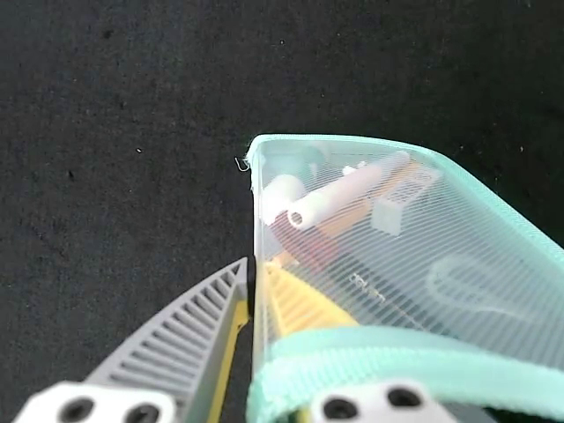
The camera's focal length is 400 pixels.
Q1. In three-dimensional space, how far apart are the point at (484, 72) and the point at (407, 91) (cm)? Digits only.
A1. 4.6

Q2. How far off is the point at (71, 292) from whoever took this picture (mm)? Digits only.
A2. 250

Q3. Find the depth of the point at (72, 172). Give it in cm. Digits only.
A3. 23.8

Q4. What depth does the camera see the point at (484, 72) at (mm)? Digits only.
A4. 233

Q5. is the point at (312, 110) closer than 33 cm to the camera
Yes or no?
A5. Yes.

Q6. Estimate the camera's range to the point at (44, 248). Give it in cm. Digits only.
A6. 24.5

